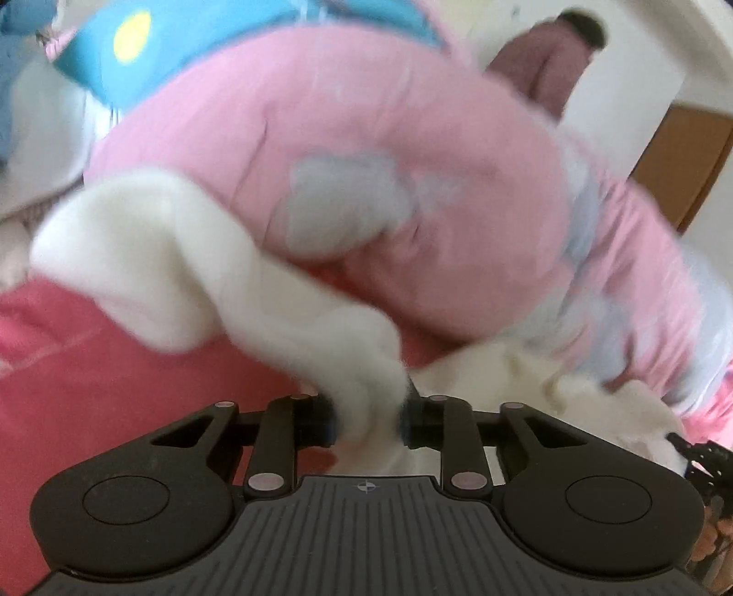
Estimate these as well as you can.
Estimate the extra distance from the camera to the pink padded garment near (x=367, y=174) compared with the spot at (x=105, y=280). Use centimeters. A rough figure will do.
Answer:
About 8 centimetres
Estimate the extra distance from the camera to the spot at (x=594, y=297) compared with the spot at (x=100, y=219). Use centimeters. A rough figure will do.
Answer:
About 18 centimetres
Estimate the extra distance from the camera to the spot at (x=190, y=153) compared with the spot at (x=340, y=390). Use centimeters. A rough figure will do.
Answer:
About 7 centimetres
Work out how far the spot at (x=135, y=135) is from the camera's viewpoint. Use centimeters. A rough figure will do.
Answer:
About 18 centimetres
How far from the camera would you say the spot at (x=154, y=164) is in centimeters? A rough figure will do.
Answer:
About 19 centimetres
